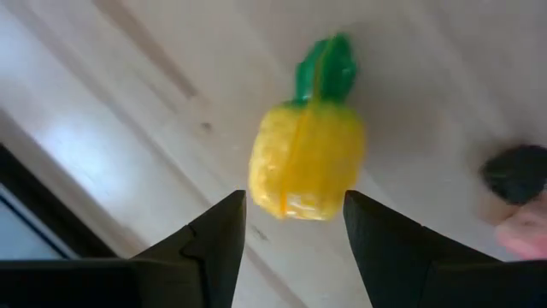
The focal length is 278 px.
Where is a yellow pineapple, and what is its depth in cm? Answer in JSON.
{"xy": [307, 158], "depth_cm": 10.7}
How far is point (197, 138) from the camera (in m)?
0.158
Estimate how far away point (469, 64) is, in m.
0.118
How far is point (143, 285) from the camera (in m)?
0.036
